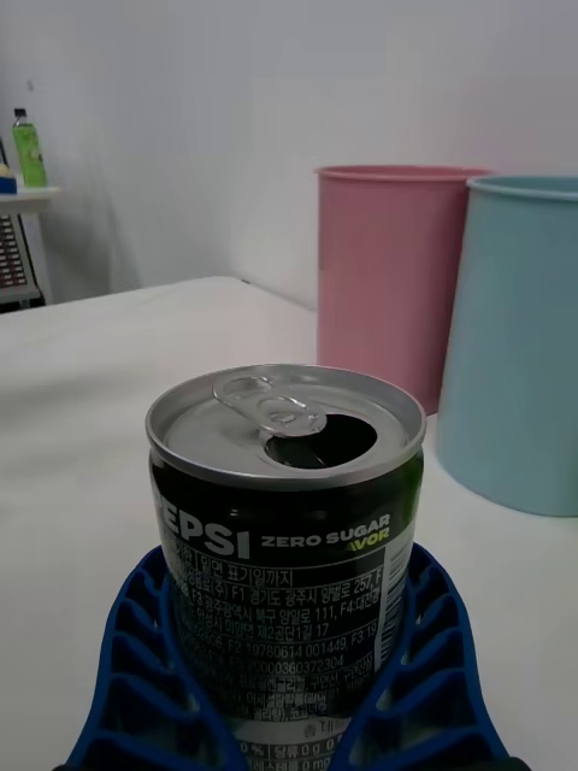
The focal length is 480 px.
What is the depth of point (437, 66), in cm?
46.7
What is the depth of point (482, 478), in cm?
36.5
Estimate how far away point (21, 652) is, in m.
0.26
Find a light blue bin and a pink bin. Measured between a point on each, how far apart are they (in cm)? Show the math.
Light blue bin: at (508, 411), depth: about 33.0 cm
Pink bin: at (388, 258), depth: about 39.5 cm
Offset in the image plane: about 14.3 cm
Depth offset = 39.5 - 33.0 = 6.5 cm
Straight-line distance = sqrt(offset in the image plane^2 + depth offset^2) = sqrt(14.3^2 + 6.5^2) = 15.7 cm
